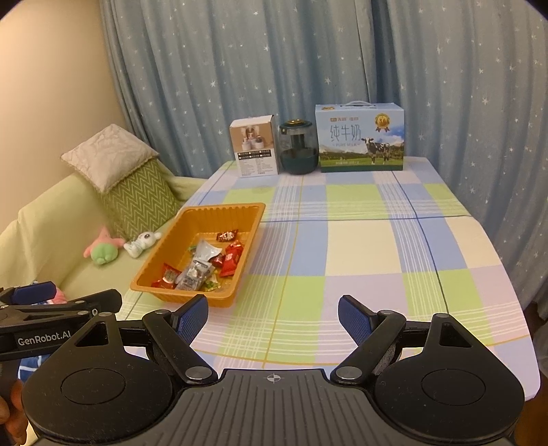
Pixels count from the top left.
### From the camera's point of view, is the point at (261, 343) or the point at (122, 95) farther away?
[A] the point at (122, 95) [B] the point at (261, 343)
A

### How far off is the point at (148, 227) from whoever took this picture?
[A] 2772mm [B] 12952mm [C] 5992mm [D] 1283mm
D

### closest to cam between the point at (370, 92) and the point at (165, 343)?
[A] the point at (370, 92) [B] the point at (165, 343)
B

### The point at (163, 47) or the point at (327, 139), which one's closer?
[A] the point at (163, 47) [B] the point at (327, 139)
B

### Estimate how far the point at (327, 139) lies from the point at (261, 343) in the physical scene.
[A] 1324mm [B] 614mm
B

### What is the direct line distance between the point at (163, 47) and the point at (370, 92)?
[A] 546mm [B] 263mm [C] 1131mm [D] 127mm
C

